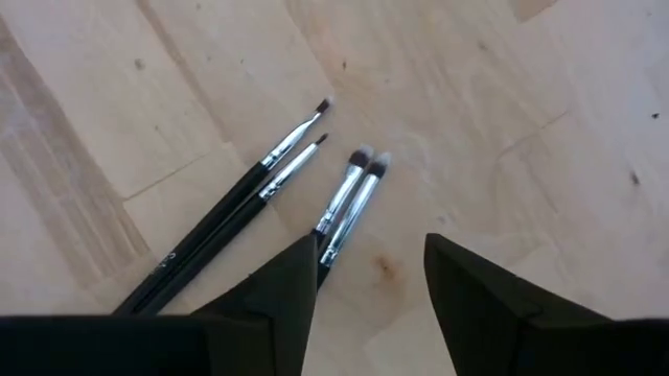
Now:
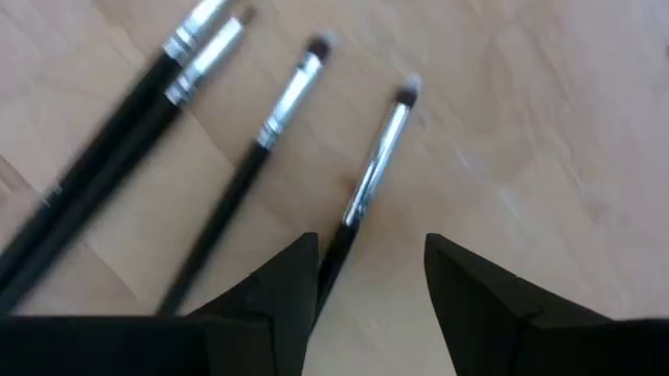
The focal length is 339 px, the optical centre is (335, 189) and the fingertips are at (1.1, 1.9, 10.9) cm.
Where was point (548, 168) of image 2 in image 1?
[541, 262]
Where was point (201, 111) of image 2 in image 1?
[280, 204]
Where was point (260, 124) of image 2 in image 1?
[321, 216]
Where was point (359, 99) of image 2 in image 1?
[393, 200]
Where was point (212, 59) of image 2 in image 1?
[293, 167]
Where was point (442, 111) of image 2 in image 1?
[456, 212]
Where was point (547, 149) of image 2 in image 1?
[542, 250]
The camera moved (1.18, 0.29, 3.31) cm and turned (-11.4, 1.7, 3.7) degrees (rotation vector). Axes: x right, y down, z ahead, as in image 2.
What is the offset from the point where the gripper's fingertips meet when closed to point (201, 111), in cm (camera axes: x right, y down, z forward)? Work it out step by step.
In image 1: (280, 204)
Lens distortion: small
With the camera's turn undone = (280, 204) rotated by (11.4, -1.7, -3.7) degrees = (268, 140)
Shift in x = 268 − 201 = 67 px
Pixels from centre = 268 − 335 = -67 px
Depth = (focal length × move right − pixels from centre × move ahead) / shift = (339 × 1.18 − (-67) × 3.31) / 67 = (400.02 − (-221.77)) / 67 = 621.79 / 67 = 9.3 cm
Right of the camera = (x − centre x) × depth / focal length = (201 − 335) × 9.3 / 339 = -3.7 cm
Down from the camera = (y − centre y) × depth / focal length = (111 − 189) × 9.3 / 339 = -2.1 cm
Offset = (right, down, depth) − fingertips = (-3.7, -2.1, 9.3) − (1.1, 1.9, 10.9) = (-4.8, -4.0, -1.6) cm
Between the fingers? no
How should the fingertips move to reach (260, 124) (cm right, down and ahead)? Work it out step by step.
In image 1: (321, 216)
Lens distortion: small
With the camera's turn undone = (321, 216) rotated by (11.4, -1.7, -3.7) degrees = (310, 150)
Shift in x = 310 − 260 = 50 px
Pixels from centre = 310 − 335 = -25 px
Depth = (focal length × move right − pixels from centre × move ahead) / shift = (339 × 1.18 − (-25) × 3.31) / 50 = (400.02 − (-82.75)) / 50 = 482.77 / 50 = 9.7 cm
Right of the camera = (x − centre x) × depth / focal length = (260 − 335) × 9.7 / 339 = -2.1 cm
Down from the camera = (y − centre y) × depth / focal length = (124 − 189) × 9.7 / 339 = -1.9 cm
Offset = (right, down, depth) − fingertips = (-2.1, -1.9, 9.7) − (1.1, 1.9, 10.9) = (-3.2, -3.8, -1.2) cm
Between the fingers? no
